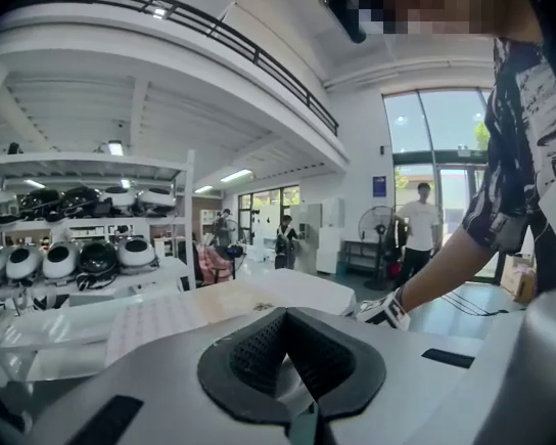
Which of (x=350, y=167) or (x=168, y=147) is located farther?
(x=350, y=167)

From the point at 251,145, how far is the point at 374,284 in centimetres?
353.1

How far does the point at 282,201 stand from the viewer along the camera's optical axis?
206.08 inches

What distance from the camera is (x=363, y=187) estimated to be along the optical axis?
328.2 centimetres

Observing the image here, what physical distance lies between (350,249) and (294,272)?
2696mm

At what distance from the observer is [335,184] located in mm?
3735

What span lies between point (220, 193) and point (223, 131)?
13.257 feet

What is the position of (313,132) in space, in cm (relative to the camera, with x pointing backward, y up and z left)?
(-234.5, 150.0, -57.2)

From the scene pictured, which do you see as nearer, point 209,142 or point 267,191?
point 209,142

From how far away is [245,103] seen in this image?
1436mm

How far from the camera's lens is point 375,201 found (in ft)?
10.186

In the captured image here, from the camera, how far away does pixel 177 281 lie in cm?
154.5

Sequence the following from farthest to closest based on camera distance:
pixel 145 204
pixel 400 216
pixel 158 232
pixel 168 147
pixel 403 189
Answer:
pixel 158 232 → pixel 403 189 → pixel 168 147 → pixel 400 216 → pixel 145 204

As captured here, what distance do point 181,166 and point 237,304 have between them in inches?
44.09

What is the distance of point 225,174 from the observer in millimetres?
4081

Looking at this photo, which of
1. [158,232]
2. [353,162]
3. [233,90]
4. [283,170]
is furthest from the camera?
[158,232]

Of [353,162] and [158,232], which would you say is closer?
[353,162]

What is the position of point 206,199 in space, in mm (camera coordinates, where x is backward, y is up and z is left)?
(-6131, 956, 2954)

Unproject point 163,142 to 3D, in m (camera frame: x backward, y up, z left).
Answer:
(-2.375, 1.516, 2.152)

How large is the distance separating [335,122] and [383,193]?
2.191m

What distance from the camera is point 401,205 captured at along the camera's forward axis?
293.3 centimetres

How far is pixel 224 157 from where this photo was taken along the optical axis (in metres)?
3.399

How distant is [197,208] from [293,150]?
469.6cm
